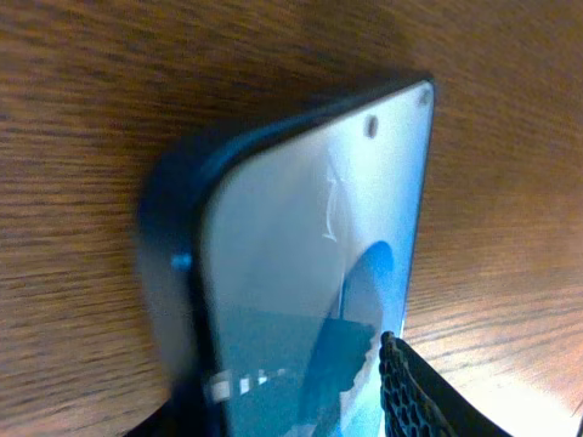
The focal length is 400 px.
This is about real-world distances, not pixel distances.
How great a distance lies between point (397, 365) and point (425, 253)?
0.04 metres

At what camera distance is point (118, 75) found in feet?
0.21

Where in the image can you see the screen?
(317,254)

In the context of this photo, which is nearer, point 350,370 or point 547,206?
point 350,370

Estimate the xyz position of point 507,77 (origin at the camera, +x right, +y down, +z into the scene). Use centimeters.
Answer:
(6.1, -4.0, 10.8)

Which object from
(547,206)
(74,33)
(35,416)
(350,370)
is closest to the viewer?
(74,33)

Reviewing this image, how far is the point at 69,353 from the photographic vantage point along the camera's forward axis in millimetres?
78

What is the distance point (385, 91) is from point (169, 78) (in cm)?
4.4

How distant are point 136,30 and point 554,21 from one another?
11.4 centimetres

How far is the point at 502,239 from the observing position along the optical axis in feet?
0.46

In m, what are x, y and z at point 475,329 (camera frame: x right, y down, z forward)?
(0.076, 0.046, 0.158)

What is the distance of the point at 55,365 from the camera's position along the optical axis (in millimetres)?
78

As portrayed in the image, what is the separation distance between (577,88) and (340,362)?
0.12 m

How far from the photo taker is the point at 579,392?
0.960 feet

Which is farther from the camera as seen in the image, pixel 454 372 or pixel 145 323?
pixel 454 372

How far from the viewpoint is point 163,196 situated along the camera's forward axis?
2.70 inches

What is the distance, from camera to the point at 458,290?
0.14m

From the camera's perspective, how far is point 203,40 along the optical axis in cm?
6.7
